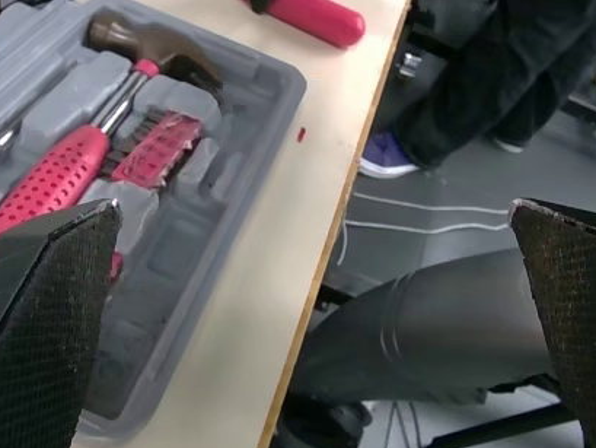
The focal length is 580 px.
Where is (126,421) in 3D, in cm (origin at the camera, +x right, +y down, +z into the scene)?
(-5.0, 5.7, 16.8)

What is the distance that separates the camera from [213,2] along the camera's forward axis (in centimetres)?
34.4

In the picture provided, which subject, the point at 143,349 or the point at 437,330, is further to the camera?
the point at 437,330

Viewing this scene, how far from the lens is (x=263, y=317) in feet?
0.751

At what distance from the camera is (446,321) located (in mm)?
416

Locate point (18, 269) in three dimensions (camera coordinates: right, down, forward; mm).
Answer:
(-33, 5, 66)

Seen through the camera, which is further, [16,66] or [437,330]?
[437,330]

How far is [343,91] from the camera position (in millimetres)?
336

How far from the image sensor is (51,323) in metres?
0.071

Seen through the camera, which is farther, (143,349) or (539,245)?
(143,349)

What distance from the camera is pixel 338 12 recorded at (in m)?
0.349

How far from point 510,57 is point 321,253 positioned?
1018 millimetres

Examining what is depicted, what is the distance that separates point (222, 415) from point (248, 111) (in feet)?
0.473

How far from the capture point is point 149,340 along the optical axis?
7.81 inches

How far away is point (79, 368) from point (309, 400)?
1.724 feet

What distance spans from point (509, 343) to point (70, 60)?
315 millimetres

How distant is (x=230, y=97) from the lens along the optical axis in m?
0.284

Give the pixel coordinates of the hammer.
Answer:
(155,44)
